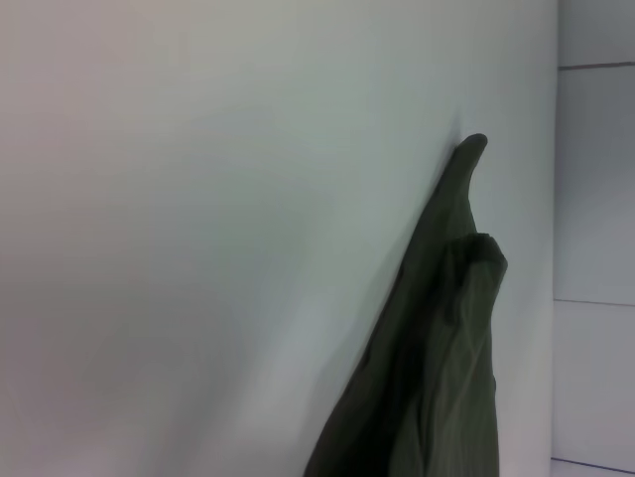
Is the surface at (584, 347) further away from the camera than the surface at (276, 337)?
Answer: yes
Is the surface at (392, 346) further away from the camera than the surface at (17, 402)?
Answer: yes
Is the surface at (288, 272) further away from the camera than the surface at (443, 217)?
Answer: no
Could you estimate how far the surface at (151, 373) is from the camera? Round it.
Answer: around 0.12 m
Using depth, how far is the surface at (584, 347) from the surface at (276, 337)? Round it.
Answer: around 1.04 m
